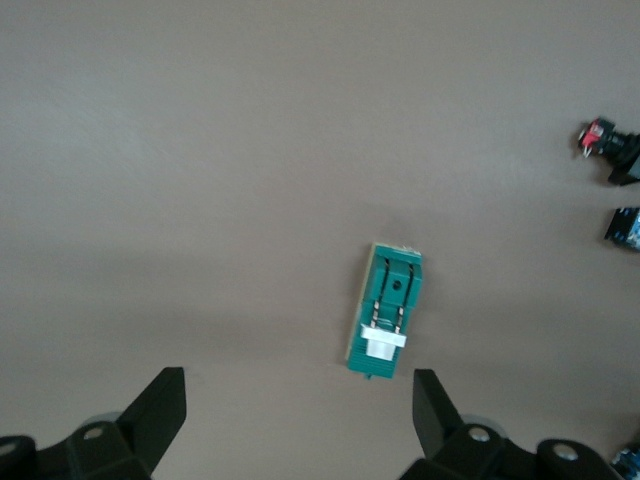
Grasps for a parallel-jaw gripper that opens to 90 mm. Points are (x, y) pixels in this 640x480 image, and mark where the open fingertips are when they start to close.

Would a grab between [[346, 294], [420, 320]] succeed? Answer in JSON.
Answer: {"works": true}

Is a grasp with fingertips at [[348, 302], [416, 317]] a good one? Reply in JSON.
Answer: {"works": true}

